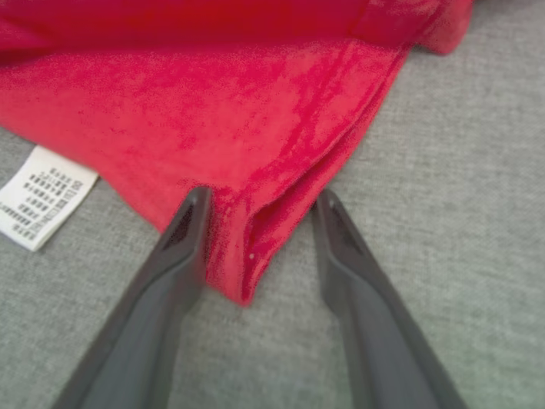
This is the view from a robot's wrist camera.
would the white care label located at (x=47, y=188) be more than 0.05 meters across no
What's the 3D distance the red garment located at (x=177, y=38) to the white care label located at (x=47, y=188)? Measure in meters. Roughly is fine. approximately 0.06 meters
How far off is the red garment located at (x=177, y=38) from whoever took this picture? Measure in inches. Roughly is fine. approximately 5 inches
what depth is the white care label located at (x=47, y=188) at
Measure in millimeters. approximately 107 millimeters
